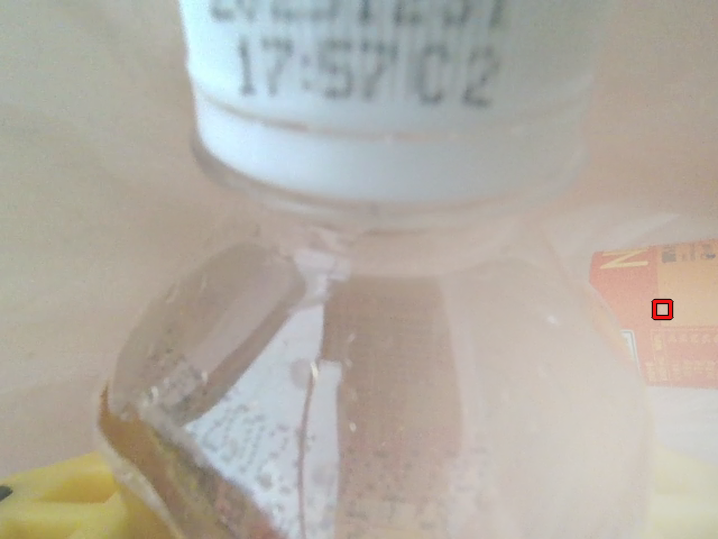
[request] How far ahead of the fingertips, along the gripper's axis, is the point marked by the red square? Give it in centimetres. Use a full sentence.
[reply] The along-axis distance from the fingertips to the point marked by the red square works out to 7.9 cm.
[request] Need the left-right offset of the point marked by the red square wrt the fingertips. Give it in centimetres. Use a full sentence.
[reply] The off-center distance of the point marked by the red square from the gripper centerline is 11.8 cm right.
